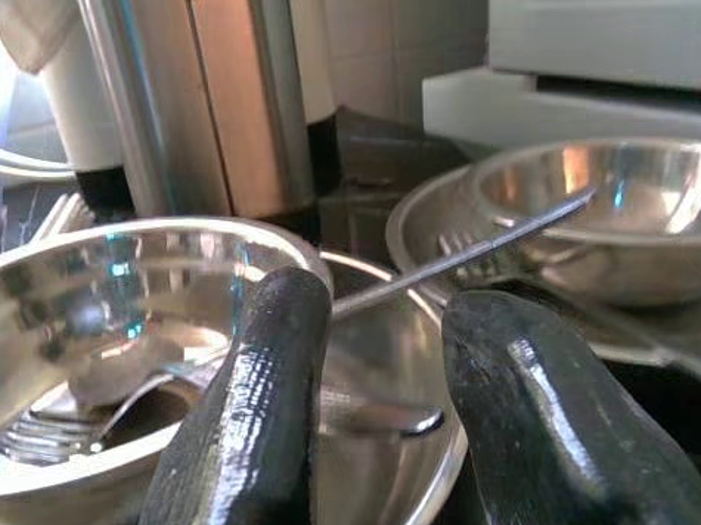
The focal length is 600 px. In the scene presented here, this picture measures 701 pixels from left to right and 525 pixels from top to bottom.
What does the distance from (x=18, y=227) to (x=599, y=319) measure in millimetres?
380

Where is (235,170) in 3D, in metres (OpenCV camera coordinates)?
(-0.067, -0.053, 0.338)

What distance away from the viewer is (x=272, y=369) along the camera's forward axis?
0.068 m

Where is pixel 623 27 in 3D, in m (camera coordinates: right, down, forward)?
(0.174, -0.151, 0.400)

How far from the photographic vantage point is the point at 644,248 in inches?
8.09

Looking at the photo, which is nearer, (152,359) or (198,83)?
(152,359)

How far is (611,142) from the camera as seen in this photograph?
26.9cm

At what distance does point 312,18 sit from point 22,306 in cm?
29.9

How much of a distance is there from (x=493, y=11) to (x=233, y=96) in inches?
10.48

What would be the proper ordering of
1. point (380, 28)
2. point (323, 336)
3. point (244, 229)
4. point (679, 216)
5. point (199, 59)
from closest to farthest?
point (323, 336)
point (244, 229)
point (679, 216)
point (199, 59)
point (380, 28)

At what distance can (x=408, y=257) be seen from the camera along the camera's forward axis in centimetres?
22.3

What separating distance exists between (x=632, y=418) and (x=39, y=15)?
0.412 meters

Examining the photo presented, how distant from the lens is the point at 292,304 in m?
0.083

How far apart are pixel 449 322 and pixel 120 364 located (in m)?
0.150

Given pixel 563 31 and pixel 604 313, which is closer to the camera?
pixel 604 313

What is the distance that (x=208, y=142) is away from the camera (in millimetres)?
329

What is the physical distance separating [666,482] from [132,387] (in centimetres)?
17.3

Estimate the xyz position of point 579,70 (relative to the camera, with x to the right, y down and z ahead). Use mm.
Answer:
(161, -137, 439)

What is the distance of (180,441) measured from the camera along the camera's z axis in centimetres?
6.1

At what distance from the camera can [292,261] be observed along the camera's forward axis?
0.193 m

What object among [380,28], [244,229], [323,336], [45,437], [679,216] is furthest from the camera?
[380,28]

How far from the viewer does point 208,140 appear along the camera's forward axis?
0.329 meters

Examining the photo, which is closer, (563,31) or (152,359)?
(152,359)
